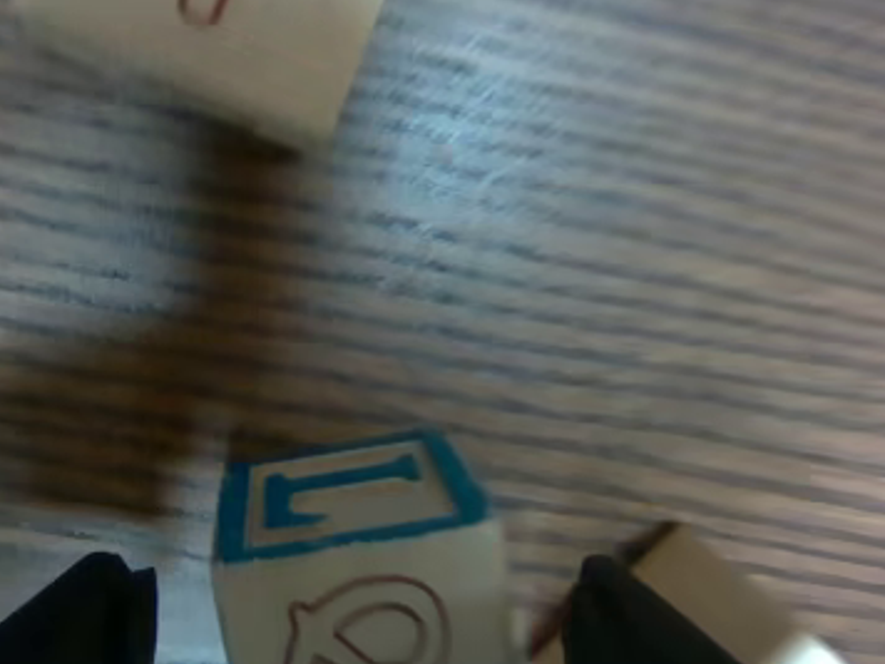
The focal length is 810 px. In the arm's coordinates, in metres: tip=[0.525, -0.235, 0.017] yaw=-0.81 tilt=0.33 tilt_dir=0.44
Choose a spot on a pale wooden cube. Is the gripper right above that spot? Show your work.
Pale wooden cube: pixel (359, 565)
Where the gripper would land: (328, 600)
Offset right in the image ≈ 0.001 m
Offset up in the image ≈ 0.011 m
Image right, in the arm's axes = (cos(yaw), sin(yaw)) = (cos(-0.81), sin(-0.81)) = (0.689, -0.724)
Image up, in the arm's axes = (-sin(yaw), cos(yaw)) = (0.724, 0.689)
Move = offset right × image right + offset up × image up = 0.001 × (0.689, -0.724) + 0.011 × (0.724, 0.689) = (0.009, 0.007) m
Goal = tip + move = (0.525, -0.235) + (0.009, 0.007) = (0.534, -0.228) m
Distance to move = √(0.009² + 0.007²) = 0.011 m
Lined up (within 0.02 m)? 0.011 < 0.02, so yes
